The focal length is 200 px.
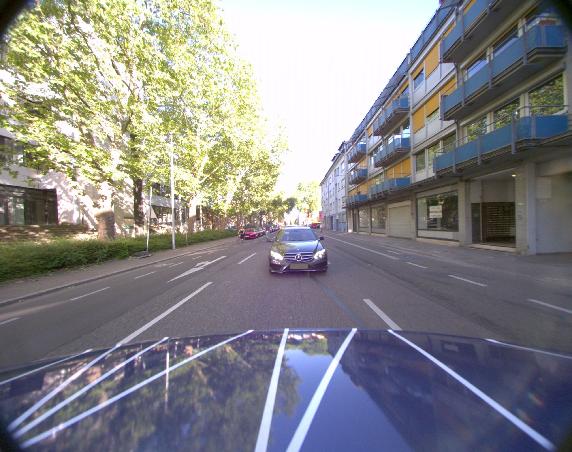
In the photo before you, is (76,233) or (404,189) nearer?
(404,189)

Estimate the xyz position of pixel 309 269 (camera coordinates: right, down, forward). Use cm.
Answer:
(63, 117, 569)

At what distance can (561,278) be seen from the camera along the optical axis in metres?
5.31

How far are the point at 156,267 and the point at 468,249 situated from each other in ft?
49.9

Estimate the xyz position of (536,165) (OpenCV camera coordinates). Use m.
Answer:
(8.88, -2.22, 7.15)

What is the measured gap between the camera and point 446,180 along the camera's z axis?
1027cm

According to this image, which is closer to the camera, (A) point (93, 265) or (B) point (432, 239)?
(A) point (93, 265)

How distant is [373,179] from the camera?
20.8 meters

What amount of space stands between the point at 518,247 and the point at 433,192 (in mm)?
5417

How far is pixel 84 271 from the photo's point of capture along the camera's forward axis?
8.52 m

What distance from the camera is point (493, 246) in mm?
9188

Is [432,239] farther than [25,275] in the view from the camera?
Yes

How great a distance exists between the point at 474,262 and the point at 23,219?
102 ft

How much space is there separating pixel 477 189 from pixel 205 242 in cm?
2095

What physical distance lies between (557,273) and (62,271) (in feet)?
54.6

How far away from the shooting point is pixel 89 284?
6801mm

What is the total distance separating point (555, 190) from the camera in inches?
289

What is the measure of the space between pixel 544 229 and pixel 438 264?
152 inches

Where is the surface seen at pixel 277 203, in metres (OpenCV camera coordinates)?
(-2.52, -6.24, 50.28)

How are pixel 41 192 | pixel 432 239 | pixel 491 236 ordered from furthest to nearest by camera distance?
1. pixel 41 192
2. pixel 432 239
3. pixel 491 236

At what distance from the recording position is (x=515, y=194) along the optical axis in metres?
7.56

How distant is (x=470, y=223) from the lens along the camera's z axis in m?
9.79

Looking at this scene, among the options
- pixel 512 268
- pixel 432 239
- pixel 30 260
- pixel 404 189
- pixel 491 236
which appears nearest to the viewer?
pixel 512 268
